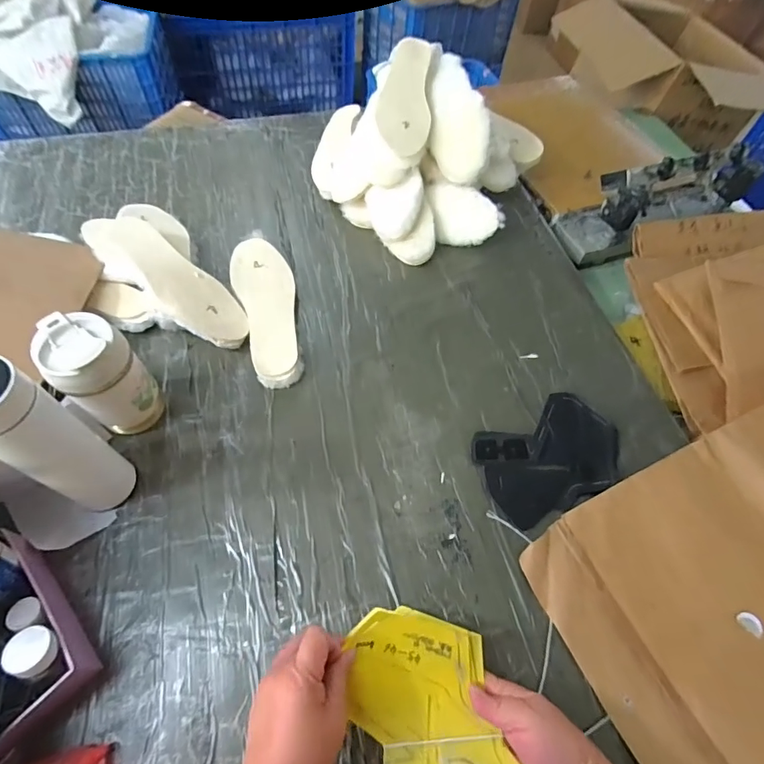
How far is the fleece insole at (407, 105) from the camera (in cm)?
73.2
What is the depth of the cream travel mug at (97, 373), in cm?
52.3
